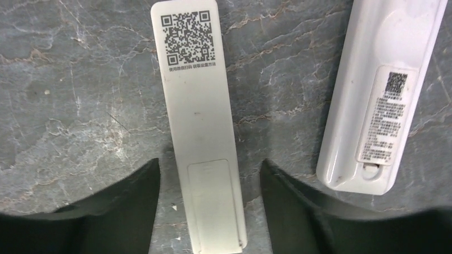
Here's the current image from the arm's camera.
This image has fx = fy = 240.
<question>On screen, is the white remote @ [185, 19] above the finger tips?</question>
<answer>Yes.</answer>
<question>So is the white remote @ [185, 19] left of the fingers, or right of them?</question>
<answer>Hmm, left.</answer>
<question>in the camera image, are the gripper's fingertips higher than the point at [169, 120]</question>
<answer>No.</answer>
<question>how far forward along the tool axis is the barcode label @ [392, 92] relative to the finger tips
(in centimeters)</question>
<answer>2.4 cm or so.</answer>
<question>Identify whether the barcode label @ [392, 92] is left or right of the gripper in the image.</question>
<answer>Right, judging by the image.</answer>
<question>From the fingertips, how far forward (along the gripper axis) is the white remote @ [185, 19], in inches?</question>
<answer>1.8 in more.</answer>
